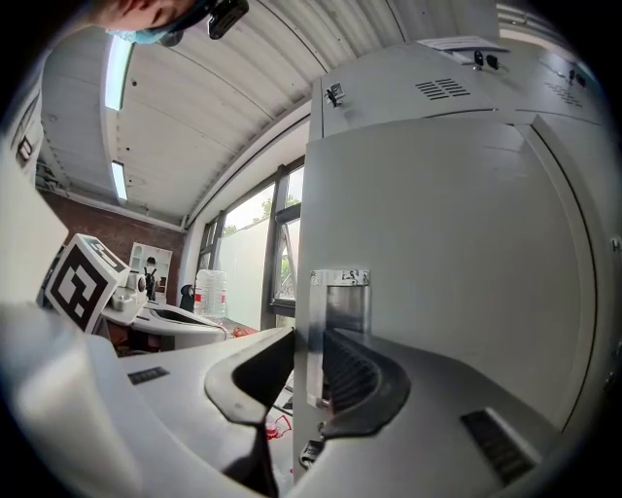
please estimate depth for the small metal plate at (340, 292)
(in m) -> Looks like 0.105 m.
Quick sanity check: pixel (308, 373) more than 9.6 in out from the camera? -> nope
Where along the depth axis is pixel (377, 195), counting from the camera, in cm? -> It's 11.2 cm away.
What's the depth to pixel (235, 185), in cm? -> Looks like 185.4 cm.
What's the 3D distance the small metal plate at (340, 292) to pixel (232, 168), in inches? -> roughly 86.7 in
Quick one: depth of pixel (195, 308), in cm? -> Looks like 92.1 cm.
